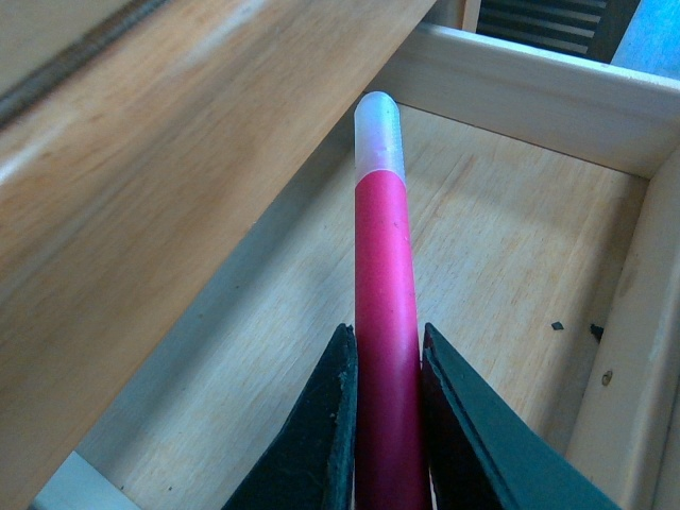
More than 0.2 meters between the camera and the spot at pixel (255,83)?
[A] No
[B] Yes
[A] No
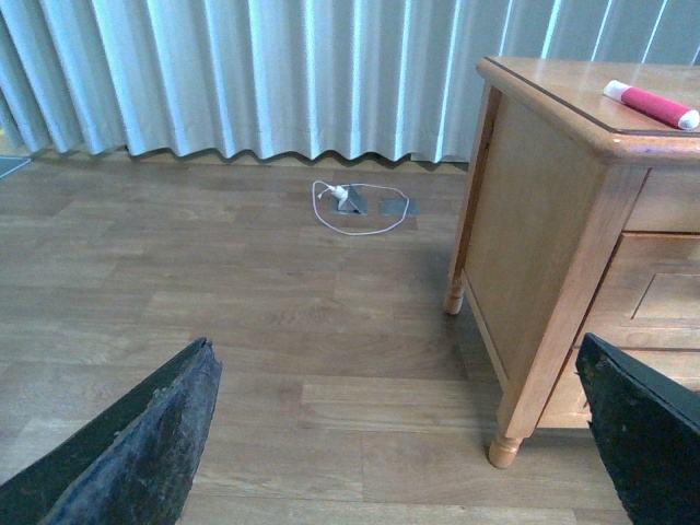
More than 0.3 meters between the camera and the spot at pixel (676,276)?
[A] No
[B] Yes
[B] Yes
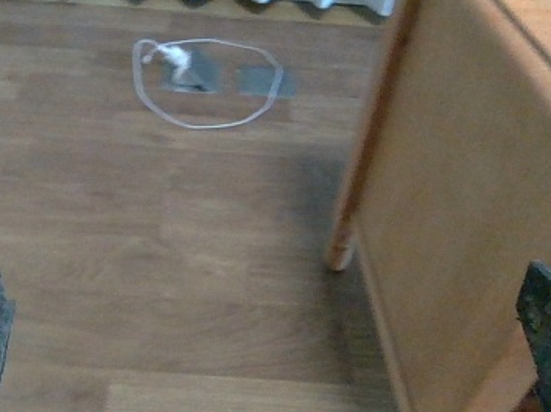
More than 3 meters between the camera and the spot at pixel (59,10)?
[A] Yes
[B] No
[B] No
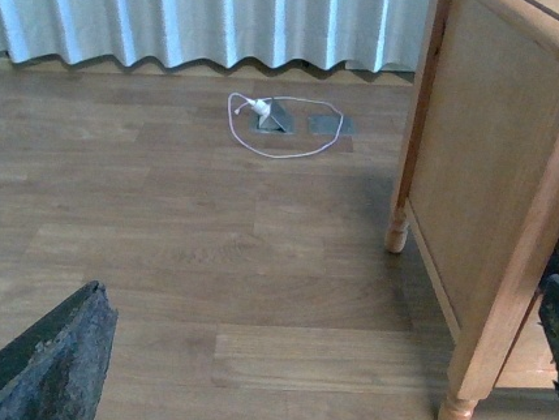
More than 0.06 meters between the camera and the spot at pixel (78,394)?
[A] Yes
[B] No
[A] Yes
